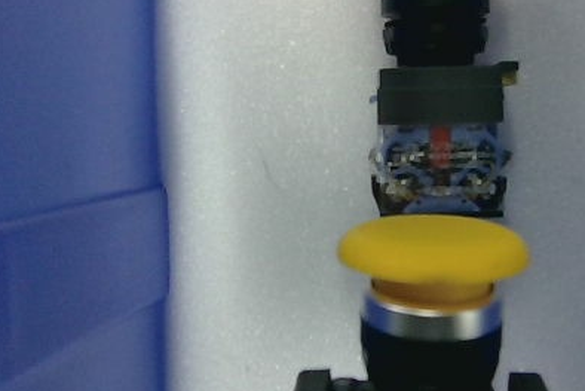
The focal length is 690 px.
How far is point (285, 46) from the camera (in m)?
0.21
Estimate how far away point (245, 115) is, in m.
0.21
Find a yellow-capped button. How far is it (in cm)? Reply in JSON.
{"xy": [398, 249], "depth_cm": 14.6}
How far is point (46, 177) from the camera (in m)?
0.15
